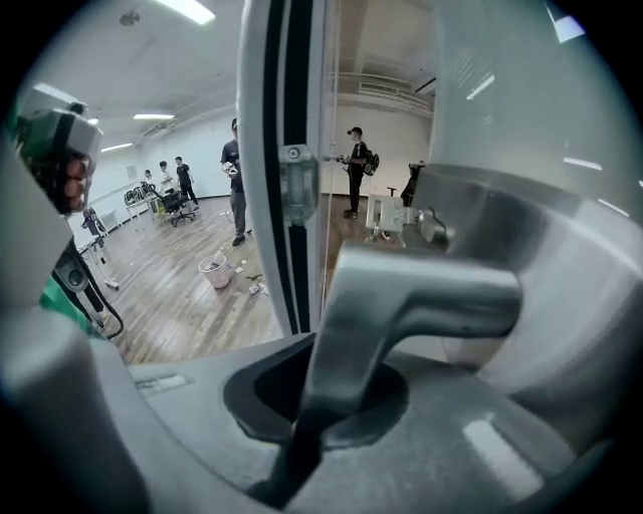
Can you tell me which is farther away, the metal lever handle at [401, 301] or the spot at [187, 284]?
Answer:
the spot at [187, 284]
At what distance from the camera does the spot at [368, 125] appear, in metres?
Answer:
3.16 m
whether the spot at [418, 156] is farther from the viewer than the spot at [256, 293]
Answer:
yes
